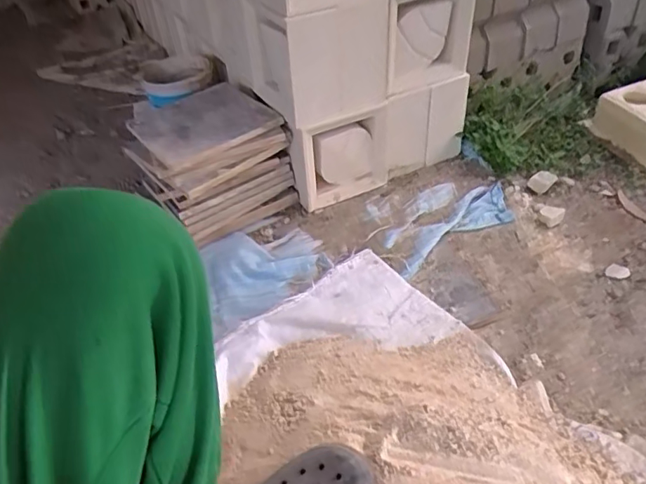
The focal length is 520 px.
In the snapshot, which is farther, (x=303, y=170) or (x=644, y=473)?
(x=303, y=170)

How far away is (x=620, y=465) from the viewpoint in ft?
2.116

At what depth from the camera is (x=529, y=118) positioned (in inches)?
51.16

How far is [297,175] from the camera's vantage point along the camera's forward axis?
3.513 ft

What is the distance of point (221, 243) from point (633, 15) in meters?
1.185

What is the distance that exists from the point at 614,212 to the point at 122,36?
1528mm

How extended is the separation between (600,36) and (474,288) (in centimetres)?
84.4

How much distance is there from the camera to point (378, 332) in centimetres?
85.7

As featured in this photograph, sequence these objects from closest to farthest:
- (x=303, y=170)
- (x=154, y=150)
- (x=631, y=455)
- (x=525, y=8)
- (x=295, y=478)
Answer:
(x=295, y=478) < (x=631, y=455) < (x=154, y=150) < (x=303, y=170) < (x=525, y=8)

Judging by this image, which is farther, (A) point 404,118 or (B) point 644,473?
(A) point 404,118

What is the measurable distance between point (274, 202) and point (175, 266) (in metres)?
0.764

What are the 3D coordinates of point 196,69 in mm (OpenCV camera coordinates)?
(-305, -416, 1250)

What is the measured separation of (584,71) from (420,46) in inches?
21.74

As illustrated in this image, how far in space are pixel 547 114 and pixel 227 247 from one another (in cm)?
88.3

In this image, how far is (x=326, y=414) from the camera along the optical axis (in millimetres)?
712

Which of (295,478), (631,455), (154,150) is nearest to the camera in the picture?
(295,478)

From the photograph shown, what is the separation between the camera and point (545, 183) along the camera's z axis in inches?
44.52

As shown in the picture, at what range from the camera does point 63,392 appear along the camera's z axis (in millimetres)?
299

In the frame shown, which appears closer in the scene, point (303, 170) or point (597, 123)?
point (303, 170)

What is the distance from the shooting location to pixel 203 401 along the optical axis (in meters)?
0.402

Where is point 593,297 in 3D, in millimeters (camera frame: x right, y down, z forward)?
(465, 95, 905)

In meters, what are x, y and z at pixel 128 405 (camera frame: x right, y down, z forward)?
(-0.120, 0.101, 0.318)

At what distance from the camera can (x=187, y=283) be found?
0.343 meters
